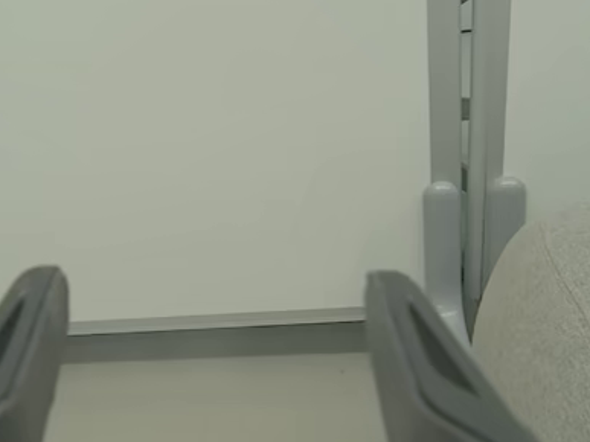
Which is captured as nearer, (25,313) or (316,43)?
(25,313)

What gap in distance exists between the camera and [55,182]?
34.08 inches

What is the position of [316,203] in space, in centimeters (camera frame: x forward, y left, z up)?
(87.3, -2.2, 1.9)

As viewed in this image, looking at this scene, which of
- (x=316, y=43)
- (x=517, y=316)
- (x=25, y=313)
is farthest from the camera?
(x=316, y=43)

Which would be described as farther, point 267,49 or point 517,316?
point 267,49

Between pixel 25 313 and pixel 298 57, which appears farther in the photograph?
pixel 298 57

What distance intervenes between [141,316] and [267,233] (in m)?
0.203

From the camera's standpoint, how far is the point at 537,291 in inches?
19.81

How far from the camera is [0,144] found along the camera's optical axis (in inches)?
33.30

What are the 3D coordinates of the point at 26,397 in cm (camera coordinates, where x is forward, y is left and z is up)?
(8.5, 3.2, -2.1)

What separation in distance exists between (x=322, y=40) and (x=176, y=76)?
0.162 m

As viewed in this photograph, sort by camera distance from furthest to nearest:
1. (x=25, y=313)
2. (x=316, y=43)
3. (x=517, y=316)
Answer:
(x=316, y=43) → (x=517, y=316) → (x=25, y=313)

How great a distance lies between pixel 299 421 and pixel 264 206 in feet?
0.818

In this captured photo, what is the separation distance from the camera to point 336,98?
0.822 metres

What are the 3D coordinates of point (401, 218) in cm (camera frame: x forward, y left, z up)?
(88.0, -11.9, 0.1)

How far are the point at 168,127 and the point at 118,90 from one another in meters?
0.070

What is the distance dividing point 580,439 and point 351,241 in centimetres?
51.4

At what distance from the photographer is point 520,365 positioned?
18.85 inches

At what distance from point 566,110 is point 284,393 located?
0.444 metres

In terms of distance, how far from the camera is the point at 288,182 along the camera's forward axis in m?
0.862

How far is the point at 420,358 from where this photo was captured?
9.6 cm

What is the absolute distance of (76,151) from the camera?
85.1 centimetres

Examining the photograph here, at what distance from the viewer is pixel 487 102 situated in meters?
0.820
